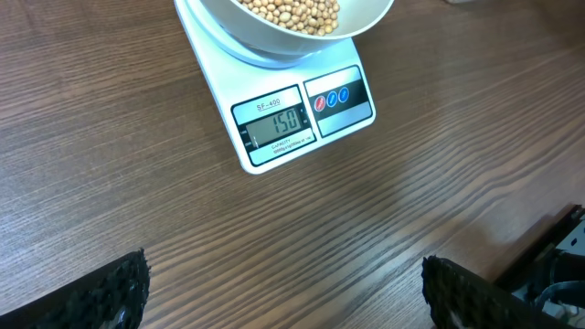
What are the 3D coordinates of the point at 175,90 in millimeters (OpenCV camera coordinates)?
(-100, -64, 249)

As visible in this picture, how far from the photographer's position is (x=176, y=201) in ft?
0.79

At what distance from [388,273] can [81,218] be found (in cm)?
28.5

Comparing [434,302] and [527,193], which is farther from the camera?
[527,193]

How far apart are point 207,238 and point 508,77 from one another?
462mm

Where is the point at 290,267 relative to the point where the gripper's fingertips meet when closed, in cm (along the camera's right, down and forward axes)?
(-0.2, 6.0, 17.8)

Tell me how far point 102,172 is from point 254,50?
15.0 centimetres

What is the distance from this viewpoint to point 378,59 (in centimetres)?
33.6

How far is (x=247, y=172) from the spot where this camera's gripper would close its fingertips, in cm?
17.7

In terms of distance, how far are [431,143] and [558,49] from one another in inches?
13.21

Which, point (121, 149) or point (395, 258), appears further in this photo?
point (395, 258)

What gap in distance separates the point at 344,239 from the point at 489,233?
0.717 ft

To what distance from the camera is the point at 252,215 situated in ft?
0.87

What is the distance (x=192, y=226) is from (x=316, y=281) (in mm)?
127

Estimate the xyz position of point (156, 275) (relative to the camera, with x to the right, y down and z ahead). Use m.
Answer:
(-0.107, 0.086, 0.231)

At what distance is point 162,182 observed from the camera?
0.783 feet

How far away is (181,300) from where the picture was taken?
0.24 metres

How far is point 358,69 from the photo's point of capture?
297mm

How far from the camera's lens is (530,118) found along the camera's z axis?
1.425 feet

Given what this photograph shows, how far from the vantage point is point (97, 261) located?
0.22 m

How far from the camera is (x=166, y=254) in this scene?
0.772ft

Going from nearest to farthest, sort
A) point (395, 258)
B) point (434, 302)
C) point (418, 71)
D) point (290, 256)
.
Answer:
point (434, 302)
point (290, 256)
point (395, 258)
point (418, 71)

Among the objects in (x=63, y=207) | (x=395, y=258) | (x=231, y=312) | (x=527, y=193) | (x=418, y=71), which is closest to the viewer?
(x=63, y=207)

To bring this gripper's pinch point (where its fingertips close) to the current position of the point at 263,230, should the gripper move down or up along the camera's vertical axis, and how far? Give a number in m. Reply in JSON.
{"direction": "down", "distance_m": 0.025}

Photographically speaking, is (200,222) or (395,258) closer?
(200,222)

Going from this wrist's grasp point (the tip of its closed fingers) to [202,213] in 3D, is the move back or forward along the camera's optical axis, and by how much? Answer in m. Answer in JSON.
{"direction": "forward", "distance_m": 0.153}

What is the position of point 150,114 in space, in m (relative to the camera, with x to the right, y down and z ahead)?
(-0.116, -0.041, 0.240)
